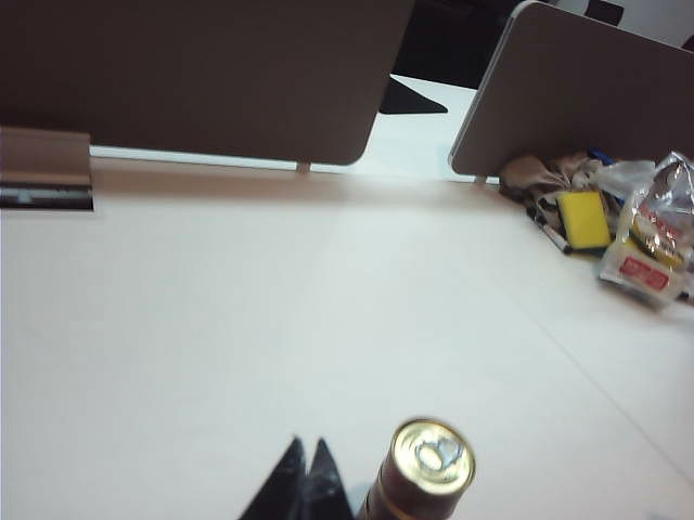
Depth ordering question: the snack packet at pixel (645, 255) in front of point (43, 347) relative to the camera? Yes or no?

No.

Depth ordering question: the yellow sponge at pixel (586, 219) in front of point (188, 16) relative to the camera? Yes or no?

No.

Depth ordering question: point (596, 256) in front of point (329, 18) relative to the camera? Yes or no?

No.

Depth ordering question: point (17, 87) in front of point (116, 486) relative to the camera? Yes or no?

No.

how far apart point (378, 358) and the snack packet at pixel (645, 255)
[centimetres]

50cm.

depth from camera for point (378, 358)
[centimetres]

51cm.

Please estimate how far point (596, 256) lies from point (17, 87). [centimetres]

89cm.

